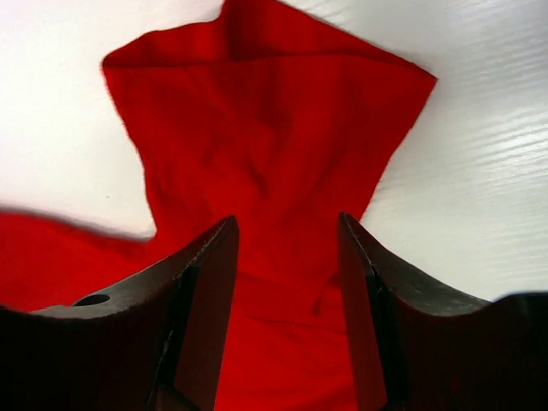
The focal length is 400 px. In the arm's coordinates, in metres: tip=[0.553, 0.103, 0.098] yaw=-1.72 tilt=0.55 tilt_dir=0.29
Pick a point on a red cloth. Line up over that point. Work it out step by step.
Red cloth: at (269, 119)
Where the gripper would land: (315, 176)
Offset right in the image: about -0.019 m
Offset up in the image: about 0.028 m
Image right, in the arm's axes = (cos(yaw), sin(yaw)) = (cos(-1.72), sin(-1.72)) = (-0.149, -0.989)
Image up, in the arm's axes = (-sin(yaw), cos(yaw)) = (0.989, -0.149)
Move = offset right * image right + offset up * image up = -0.019 * (-0.149, -0.989) + 0.028 * (0.989, -0.149) = (0.031, 0.015) m
Goal = tip + move = (0.553, 0.103) + (0.031, 0.015) = (0.584, 0.118) m
Length of the move = sqrt(0.031^2 + 0.015^2) = 0.034 m
Lined up to begin with (within 0.02 m)? 0.034 >= 0.02, so no
